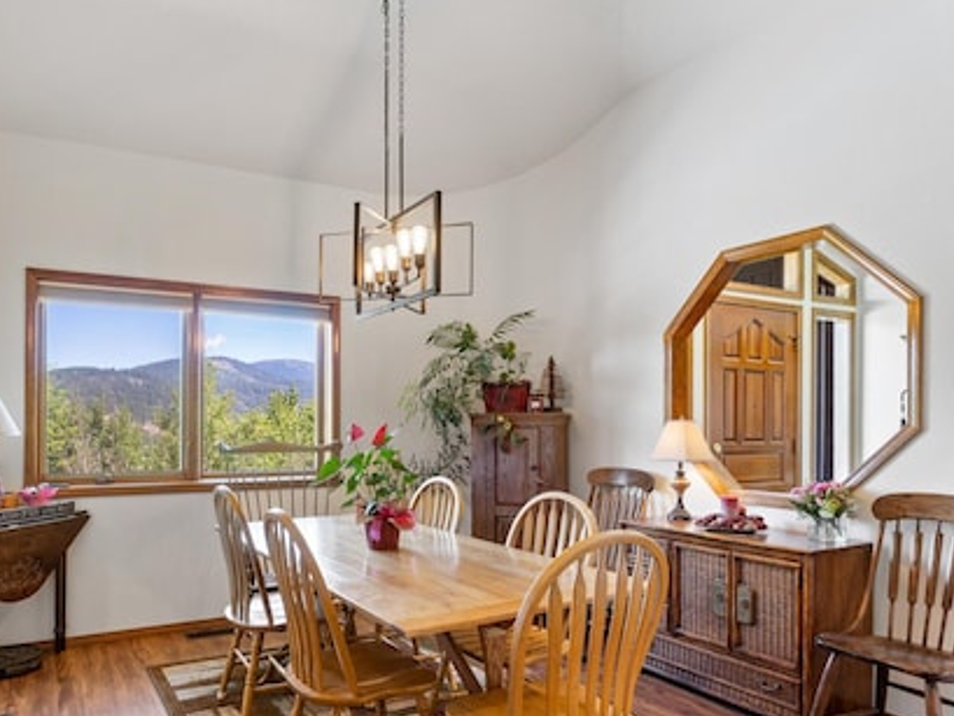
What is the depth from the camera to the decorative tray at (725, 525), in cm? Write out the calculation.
Opposite edges: (693, 524), (767, 524)
True span parallel to the image plane ≈ 34.4 cm
Apparent span = 767 - 693 = 74 px
Focal length ≈ 700 px
Depth = focal length · true span / apparent span = 700 · 34.4 / 74 = 325.4 cm
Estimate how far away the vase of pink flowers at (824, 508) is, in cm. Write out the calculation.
Opposite edges: (787, 500), (853, 500)
True span parallel to the image plane ≈ 28.3 cm
Apparent span = 853 - 787 = 66 px
Depth = focal length · true span / apparent span = 700 · 28.3 / 66 = 300.2 cm
